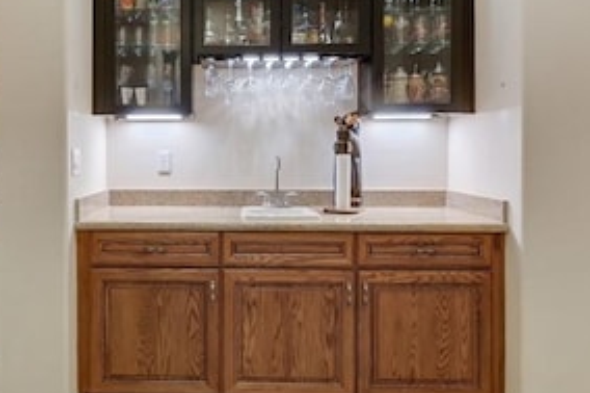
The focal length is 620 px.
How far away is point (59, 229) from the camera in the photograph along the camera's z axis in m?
2.58

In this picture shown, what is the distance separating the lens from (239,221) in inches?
112

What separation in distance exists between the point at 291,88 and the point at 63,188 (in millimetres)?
1399

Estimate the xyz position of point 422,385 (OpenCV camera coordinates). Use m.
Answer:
(0.54, 0.83, 2.97)

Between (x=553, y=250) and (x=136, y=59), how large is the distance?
212 cm

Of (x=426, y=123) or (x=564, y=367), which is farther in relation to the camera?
(x=426, y=123)

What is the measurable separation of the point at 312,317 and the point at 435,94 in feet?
4.16

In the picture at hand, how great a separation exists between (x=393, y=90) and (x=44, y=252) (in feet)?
6.10

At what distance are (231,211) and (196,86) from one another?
0.72 metres

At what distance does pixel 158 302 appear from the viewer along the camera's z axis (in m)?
2.82

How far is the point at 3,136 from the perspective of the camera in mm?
2509

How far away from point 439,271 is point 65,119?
5.84 ft

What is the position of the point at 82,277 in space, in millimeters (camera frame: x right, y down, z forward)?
(-974, 367, 2750)

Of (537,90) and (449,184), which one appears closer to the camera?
(537,90)

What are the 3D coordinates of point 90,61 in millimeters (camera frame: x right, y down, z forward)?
(-1017, -669, 2929)

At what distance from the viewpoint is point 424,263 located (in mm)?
2927

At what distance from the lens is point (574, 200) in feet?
9.29

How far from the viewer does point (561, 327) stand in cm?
288

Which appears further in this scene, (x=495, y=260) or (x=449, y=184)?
(x=449, y=184)

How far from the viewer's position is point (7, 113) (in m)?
2.50

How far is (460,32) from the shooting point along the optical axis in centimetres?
316
